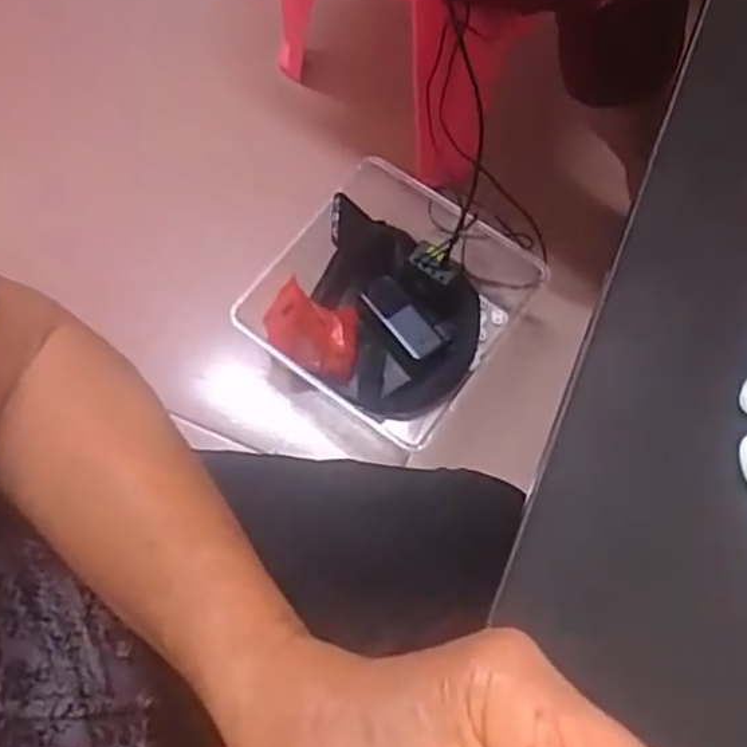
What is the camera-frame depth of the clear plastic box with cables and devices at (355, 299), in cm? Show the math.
Edges: (451, 201), (314, 387)
Real span across the view ~ 31.4 cm
Span in pixels = sqrt((451 - 314)**2 + (387 - 201)**2) = 231 px
Focal length ~ 780 px
Depth = focal length * real span / span in pixels = 780 * 31.4 / 231 = 106.0 cm
